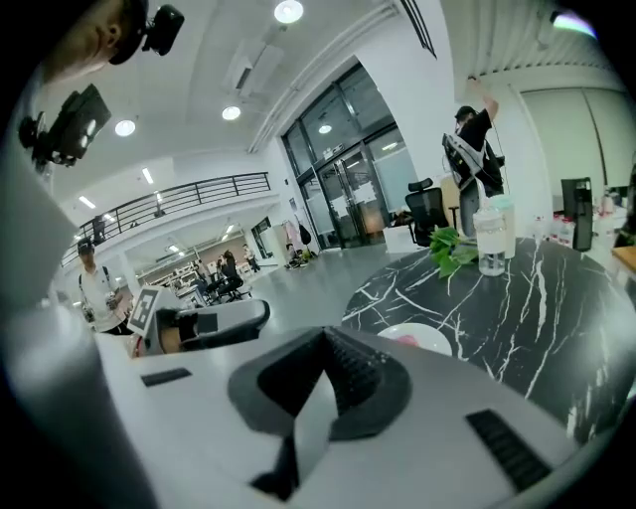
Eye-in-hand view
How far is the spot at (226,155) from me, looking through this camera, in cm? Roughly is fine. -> About 423 centimetres
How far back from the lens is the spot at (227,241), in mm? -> About 5450 millimetres
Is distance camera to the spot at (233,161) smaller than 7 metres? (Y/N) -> Y
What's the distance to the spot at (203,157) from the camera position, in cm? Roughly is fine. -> About 372 centimetres
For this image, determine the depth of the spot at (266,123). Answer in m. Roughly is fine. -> About 3.71 metres
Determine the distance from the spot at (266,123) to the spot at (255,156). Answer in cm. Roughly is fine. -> About 150 centimetres
